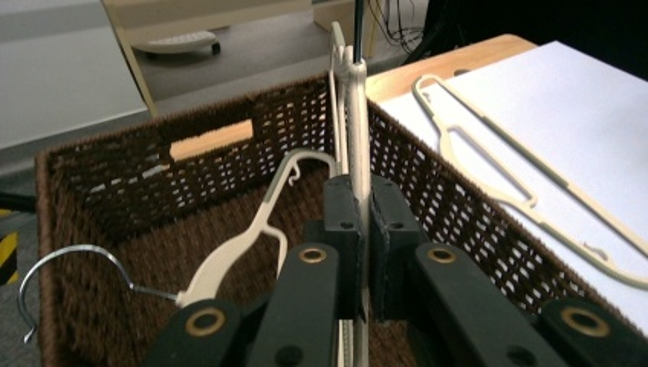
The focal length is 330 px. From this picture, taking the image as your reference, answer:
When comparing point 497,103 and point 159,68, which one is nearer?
point 497,103

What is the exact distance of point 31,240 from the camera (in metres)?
1.00

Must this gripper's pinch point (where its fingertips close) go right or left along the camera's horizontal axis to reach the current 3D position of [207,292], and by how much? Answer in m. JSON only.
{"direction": "left", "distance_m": 0.088}

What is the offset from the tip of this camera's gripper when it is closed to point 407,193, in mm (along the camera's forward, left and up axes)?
(190, -66, -2)

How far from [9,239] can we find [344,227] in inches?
52.72

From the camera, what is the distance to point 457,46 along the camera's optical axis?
159.1cm

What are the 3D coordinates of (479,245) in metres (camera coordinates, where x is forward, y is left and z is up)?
(0.248, -0.116, -0.046)

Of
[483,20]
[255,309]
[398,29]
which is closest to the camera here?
[255,309]

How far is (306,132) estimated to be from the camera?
37.2cm

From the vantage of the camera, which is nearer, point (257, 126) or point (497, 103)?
point (257, 126)

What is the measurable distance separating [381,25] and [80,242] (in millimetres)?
1870

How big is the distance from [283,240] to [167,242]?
11.7 cm

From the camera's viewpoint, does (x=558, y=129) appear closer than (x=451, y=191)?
No

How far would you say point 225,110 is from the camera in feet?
0.98

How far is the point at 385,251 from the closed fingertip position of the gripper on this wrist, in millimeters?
35

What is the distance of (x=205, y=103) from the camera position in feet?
4.94

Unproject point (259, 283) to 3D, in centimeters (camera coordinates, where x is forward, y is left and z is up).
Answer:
(30.1, 5.9, -9.1)

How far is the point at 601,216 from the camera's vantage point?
0.38 m

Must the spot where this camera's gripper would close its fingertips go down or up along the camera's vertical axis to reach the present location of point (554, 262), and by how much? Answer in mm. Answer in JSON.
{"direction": "down", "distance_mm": 39}

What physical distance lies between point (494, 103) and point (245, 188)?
41.5 centimetres

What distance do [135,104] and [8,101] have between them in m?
0.37

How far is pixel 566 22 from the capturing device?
3.608 feet

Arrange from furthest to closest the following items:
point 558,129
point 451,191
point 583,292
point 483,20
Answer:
point 483,20 → point 558,129 → point 451,191 → point 583,292

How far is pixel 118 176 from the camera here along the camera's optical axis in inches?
11.08

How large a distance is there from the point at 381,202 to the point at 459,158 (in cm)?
38.1

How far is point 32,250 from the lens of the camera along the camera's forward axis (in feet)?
3.22

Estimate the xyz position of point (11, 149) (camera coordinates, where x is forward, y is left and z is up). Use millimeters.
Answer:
(1132, 1076, 119)
